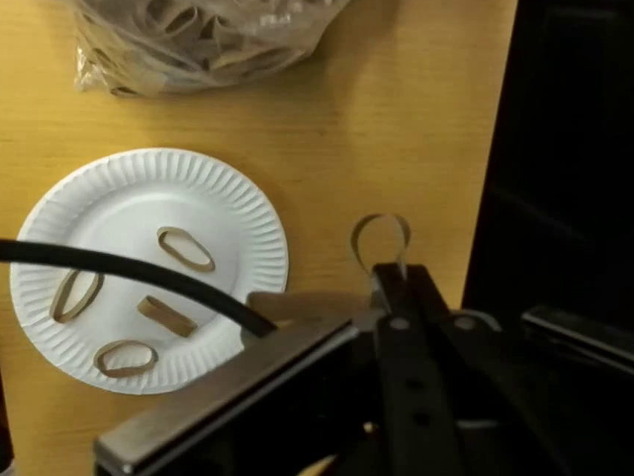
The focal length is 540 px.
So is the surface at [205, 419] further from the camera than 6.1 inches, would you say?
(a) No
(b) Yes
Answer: a
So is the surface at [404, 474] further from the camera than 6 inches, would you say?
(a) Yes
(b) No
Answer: b
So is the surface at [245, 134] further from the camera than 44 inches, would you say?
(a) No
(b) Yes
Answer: a
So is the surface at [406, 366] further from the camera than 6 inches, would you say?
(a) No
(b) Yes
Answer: a
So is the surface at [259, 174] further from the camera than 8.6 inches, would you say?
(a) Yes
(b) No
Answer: a
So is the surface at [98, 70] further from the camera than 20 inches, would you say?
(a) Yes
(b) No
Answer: b
